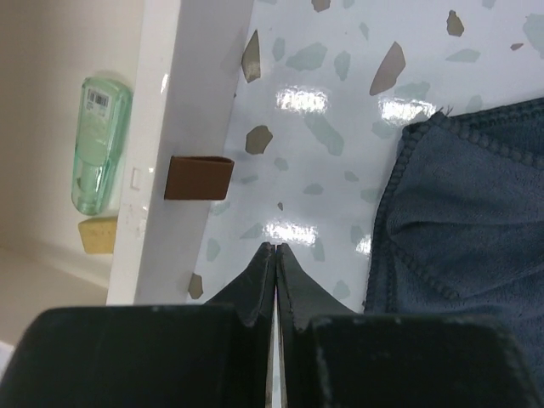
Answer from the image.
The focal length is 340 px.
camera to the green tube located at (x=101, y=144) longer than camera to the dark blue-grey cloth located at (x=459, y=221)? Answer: Yep
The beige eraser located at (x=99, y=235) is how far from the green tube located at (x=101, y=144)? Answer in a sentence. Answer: The green tube located at (x=101, y=144) and the beige eraser located at (x=99, y=235) sit about 2.3 inches from each other.
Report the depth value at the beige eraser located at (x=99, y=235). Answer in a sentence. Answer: The distance between the lens and the beige eraser located at (x=99, y=235) is 8.4 inches.
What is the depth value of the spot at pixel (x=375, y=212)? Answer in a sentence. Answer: The distance between the lens and the spot at pixel (x=375, y=212) is 7.7 inches.
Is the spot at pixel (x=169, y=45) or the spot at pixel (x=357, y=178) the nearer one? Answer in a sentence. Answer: Comparing how far the spot at pixel (x=169, y=45) and the spot at pixel (x=357, y=178) are from the camera, the nearer is the spot at pixel (x=169, y=45).
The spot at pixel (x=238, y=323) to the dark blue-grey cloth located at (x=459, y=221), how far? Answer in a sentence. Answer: The straight-line distance between the spot at pixel (x=238, y=323) and the dark blue-grey cloth located at (x=459, y=221) is 6.1 inches.
